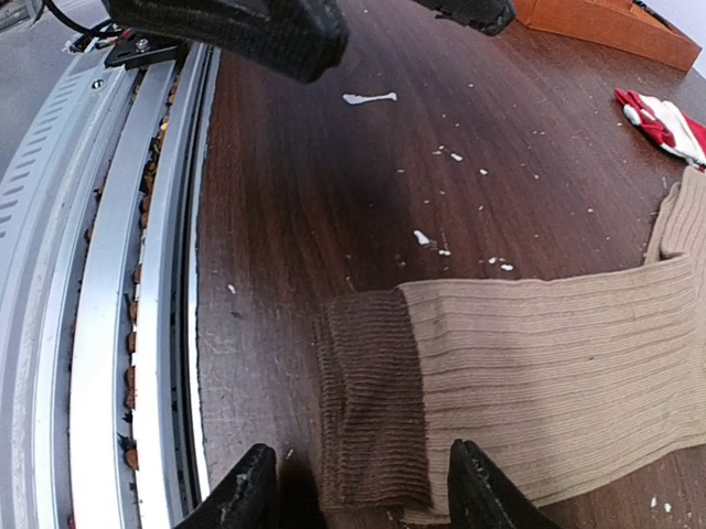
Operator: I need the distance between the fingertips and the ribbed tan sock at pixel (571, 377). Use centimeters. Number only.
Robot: 8.2
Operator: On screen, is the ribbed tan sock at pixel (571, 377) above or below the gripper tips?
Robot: above
